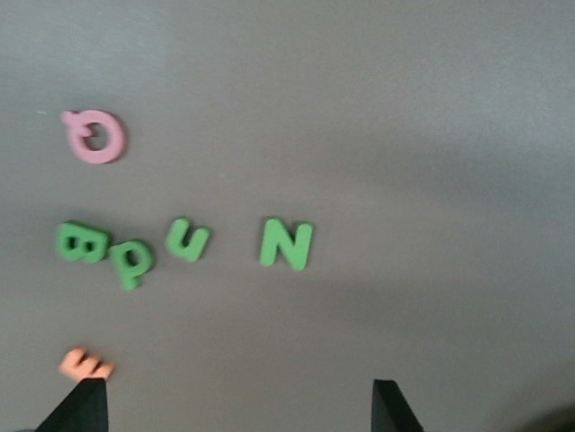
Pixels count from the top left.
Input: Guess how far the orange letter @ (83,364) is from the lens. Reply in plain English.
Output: Close to 313 millimeters.
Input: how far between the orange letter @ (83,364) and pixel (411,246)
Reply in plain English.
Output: Straight line: 245 millimeters.
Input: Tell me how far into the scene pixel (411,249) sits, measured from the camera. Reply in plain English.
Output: 301 millimeters, roughly.
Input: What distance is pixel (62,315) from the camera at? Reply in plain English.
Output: 310 millimeters or so.
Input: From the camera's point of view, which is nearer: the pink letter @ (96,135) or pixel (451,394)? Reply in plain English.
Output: It's the pink letter @ (96,135).
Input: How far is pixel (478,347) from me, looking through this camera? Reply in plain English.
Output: It's roughly 319 millimeters from the lens.
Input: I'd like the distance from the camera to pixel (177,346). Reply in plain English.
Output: Estimated at 316 millimeters.
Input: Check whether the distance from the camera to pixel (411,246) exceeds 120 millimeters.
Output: yes
